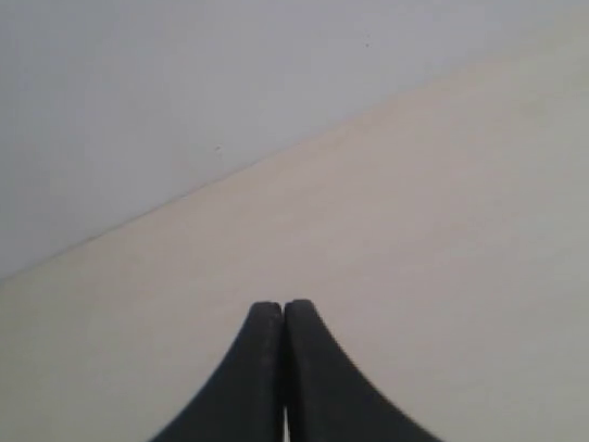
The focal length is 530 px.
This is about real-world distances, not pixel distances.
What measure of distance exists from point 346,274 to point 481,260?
0.118m

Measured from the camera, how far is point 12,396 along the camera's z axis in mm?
568

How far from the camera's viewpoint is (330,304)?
0.480 m

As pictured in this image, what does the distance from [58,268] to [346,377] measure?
2.290ft

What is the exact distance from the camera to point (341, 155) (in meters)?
0.625

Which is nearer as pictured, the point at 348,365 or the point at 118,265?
the point at 348,365

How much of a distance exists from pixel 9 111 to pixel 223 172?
0.843ft

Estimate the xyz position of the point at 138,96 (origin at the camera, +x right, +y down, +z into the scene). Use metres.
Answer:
(-0.179, -0.143, 0.603)

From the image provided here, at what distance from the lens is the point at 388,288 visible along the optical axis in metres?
0.466

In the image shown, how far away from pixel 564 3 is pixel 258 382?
2.193 feet

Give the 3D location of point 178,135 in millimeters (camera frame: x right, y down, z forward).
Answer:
(-142, -105, 646)

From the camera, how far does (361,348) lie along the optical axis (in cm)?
43.7

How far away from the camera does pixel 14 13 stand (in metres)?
0.521

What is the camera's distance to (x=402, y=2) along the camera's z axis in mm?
578

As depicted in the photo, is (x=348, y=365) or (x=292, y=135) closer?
(x=348, y=365)

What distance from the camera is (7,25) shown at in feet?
1.733

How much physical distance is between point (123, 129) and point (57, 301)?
0.742ft

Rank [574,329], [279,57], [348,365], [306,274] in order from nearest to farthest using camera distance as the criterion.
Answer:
1. [348,365]
2. [574,329]
3. [306,274]
4. [279,57]

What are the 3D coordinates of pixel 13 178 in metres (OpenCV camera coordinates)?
(-0.346, -0.052, 0.650)

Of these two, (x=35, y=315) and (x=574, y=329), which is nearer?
(x=574, y=329)

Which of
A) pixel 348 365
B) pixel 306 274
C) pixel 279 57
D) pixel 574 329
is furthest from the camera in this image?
pixel 279 57

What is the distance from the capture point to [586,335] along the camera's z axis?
374mm

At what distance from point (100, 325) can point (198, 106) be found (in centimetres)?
27.1
